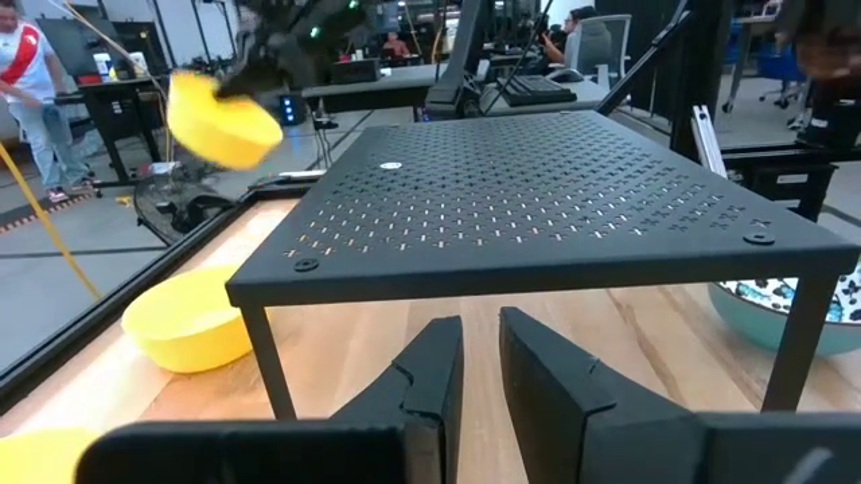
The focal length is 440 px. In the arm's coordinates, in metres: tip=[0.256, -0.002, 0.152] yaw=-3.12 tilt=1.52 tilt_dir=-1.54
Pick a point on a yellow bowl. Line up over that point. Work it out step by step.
Yellow bowl: at (180, 315)
Spot straight below the gripper: (476, 370)
Gap right in the image ~ -0.267 m
Gap up in the image ~ 0.261 m
Image right, in the arm's axes = (cos(yaw), sin(yaw)) = (cos(-3.12), sin(-3.12)) = (-1.000, -0.022)
Image up, in the arm's axes = (-sin(yaw), cos(yaw)) = (0.022, -1.000)
Move = gap right * image right + gap up * image up = -0.267 * (-1.000, -0.022) + 0.261 * (0.022, -1.000) = (0.273, -0.255) m
New position = tip + move = (0.256, -0.002) + (0.273, -0.255) = (0.529, -0.257) m
Length of the move = sqrt(0.273**2 + (-0.255)**2) = 0.374 m
Lined up to begin with (within 0.02 m)? 0.374 >= 0.02, so no
